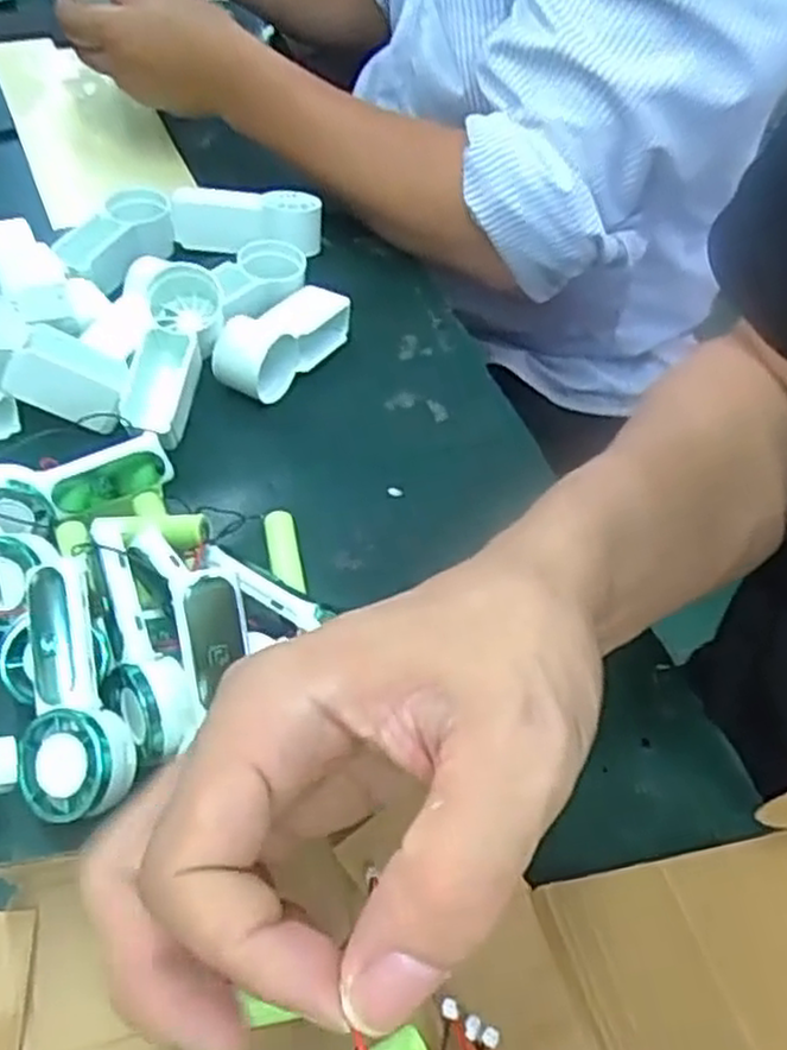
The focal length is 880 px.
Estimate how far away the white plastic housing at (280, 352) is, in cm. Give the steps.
Edges: (224, 385), (333, 291)
Physical size ~ 7.9 cm
Size in pixels = sqrt((333 - 224)**2 + (385 - 291)**2) = 144 px
Distance from the camera = focal length * physical size / size in pixels = 880 * 7.9 / 144 = 48.3 cm
